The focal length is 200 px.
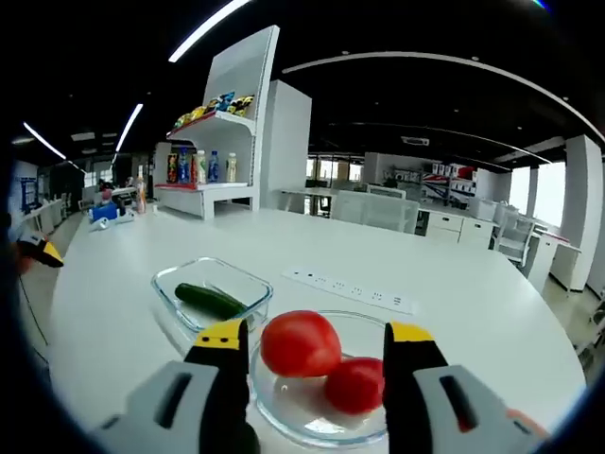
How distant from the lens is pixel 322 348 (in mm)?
146

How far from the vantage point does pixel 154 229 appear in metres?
0.66

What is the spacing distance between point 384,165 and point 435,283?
5.87 metres

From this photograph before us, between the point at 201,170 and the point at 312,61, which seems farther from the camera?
the point at 312,61

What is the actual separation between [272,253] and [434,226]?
1.97 metres

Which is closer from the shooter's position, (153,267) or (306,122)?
(153,267)

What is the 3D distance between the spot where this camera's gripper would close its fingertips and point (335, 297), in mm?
255

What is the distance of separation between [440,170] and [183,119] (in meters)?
6.26

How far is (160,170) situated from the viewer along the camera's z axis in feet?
15.76

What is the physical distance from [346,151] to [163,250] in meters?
5.67

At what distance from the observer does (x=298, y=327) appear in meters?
0.15

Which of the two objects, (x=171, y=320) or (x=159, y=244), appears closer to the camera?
(x=171, y=320)

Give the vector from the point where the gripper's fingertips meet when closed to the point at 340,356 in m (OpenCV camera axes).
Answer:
(0.015, 0.064, 0.030)

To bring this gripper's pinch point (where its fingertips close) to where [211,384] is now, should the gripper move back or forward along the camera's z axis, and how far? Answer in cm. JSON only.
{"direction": "back", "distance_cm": 8.5}

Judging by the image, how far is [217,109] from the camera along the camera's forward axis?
826 millimetres

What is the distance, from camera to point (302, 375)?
0.457 ft

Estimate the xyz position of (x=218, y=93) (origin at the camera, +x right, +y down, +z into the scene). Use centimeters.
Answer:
(-72.4, -103.9, 114.4)

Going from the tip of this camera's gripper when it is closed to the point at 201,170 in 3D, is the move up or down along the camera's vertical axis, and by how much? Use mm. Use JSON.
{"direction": "up", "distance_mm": 353}

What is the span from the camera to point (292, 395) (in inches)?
6.37

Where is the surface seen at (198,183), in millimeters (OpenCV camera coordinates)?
(-580, -229, 866)

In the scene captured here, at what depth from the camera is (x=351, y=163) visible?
5691mm

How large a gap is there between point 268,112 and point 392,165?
14.158 ft

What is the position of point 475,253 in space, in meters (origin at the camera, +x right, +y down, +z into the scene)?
(0.688, 0.108, 0.629)

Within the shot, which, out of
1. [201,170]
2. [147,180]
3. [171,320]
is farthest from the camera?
[147,180]

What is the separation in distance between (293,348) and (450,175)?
6526 mm

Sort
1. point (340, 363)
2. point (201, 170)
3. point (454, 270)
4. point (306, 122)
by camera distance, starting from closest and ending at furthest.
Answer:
point (340, 363) < point (454, 270) < point (201, 170) < point (306, 122)

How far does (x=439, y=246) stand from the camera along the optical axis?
0.71 metres
